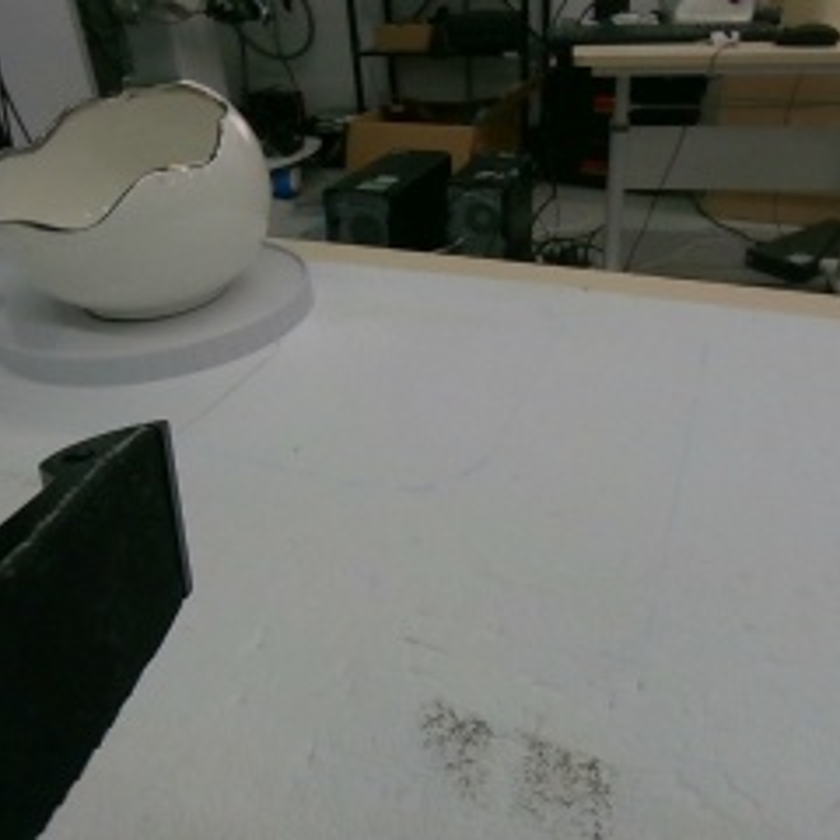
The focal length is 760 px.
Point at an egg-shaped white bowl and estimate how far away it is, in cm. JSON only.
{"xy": [131, 201], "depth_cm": 32.9}
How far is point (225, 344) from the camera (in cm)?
36.8
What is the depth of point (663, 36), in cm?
138.4
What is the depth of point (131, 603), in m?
0.080
